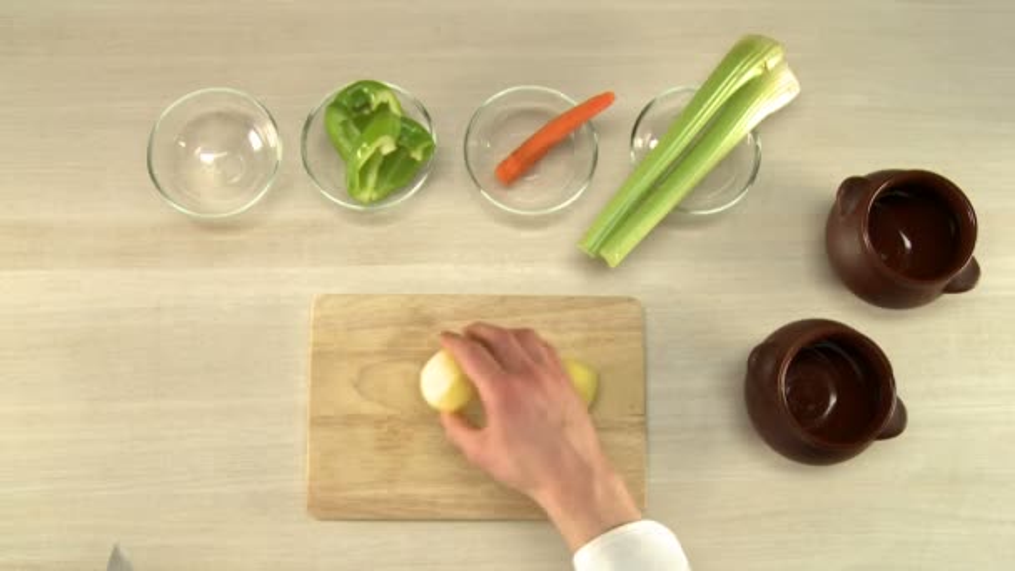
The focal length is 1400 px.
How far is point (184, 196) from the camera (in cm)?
118.7
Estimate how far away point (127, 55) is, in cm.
120.4
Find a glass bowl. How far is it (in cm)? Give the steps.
Position in the image: (214, 152)
Edge pixels: (156, 187), (271, 117)
Size in the image = sqrt((271 - 156)^2 + (187 - 117)^2) = 135 px
Real size ≈ 11.5 cm
Distance = focal length * real size / size in the image = 1400 * 11.5 / 135 = 119.3 cm
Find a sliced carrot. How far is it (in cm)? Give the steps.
Position in the image: (550, 137)
Edge pixels: (498, 177), (611, 92)
Size in the image = sqrt((611 - 498)^2 + (177 - 92)^2) = 141 px
Real size ≈ 12.0 cm
Distance = focal length * real size / size in the image = 1400 * 12.0 / 141 = 119.1 cm
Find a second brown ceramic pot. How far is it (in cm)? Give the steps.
Position in the image: (822, 393)
Edge pixels: (748, 366), (905, 421)
Size in the image = sqrt((905 - 748)^2 + (421 - 366)^2) = 166 px
Real size ≈ 13.5 cm
Distance = focal length * real size / size in the image = 1400 * 13.5 / 166 = 113.9 cm
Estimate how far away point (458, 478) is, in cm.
114.0
